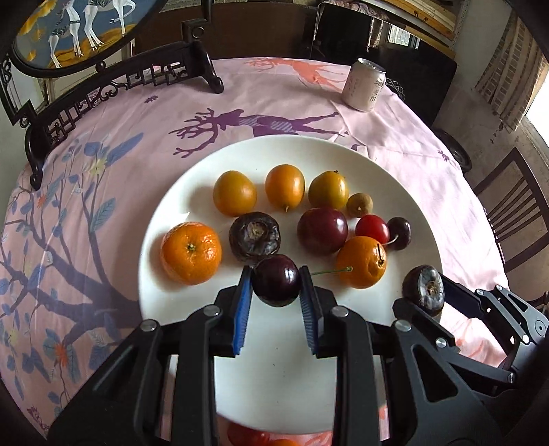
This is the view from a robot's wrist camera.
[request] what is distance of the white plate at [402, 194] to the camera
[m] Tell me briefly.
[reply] Around 0.188m.
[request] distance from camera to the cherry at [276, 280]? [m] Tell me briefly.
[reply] About 0.107m from the camera.
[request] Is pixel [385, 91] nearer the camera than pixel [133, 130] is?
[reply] Nope.
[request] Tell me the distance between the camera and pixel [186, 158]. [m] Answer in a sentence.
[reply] The depth is 0.211m.
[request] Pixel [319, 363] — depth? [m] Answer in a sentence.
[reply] The camera is 0.129m from pixel [319, 363].
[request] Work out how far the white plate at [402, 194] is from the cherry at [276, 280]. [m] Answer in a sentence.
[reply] That's roughly 0.164m.
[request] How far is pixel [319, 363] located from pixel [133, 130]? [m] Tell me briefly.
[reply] Roughly 0.351m.
